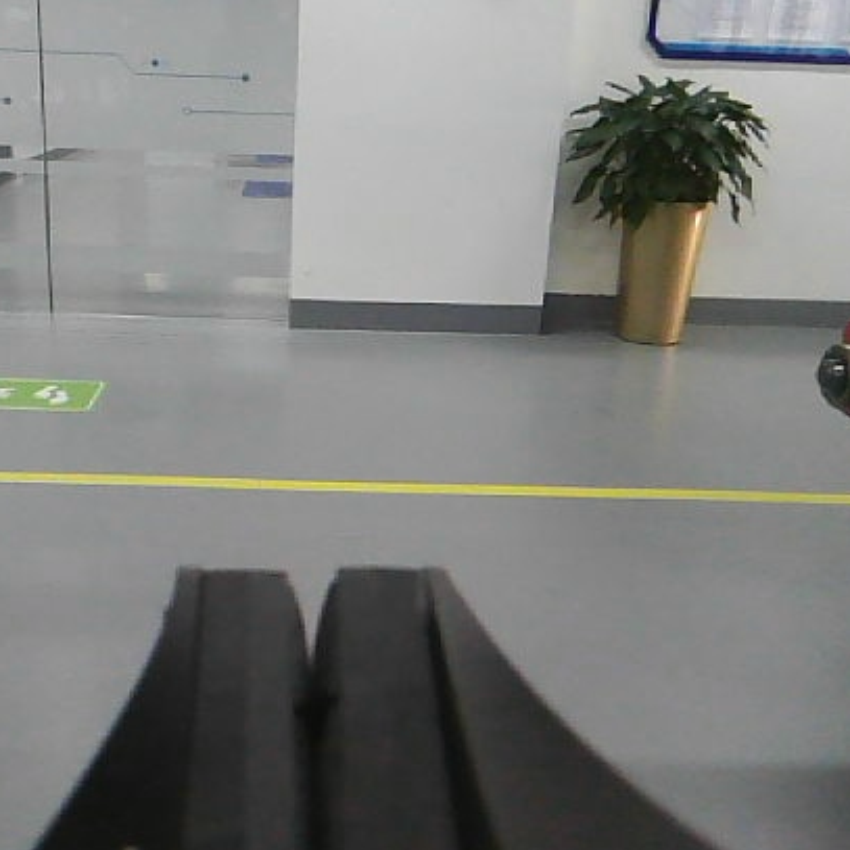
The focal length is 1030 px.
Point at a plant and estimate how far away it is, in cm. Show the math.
Position in the image: (675, 140)
Opposite edges: (571, 151), (754, 151)
Span in pixels = 754 - 571 = 183 px
Actual span ≈ 64.0 cm
Distance from the camera = focal length · actual span / span in pixels = 1030 · 64.0 / 183 = 360.2 cm
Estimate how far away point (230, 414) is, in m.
2.98
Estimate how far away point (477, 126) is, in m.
3.74
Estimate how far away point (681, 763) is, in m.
1.57
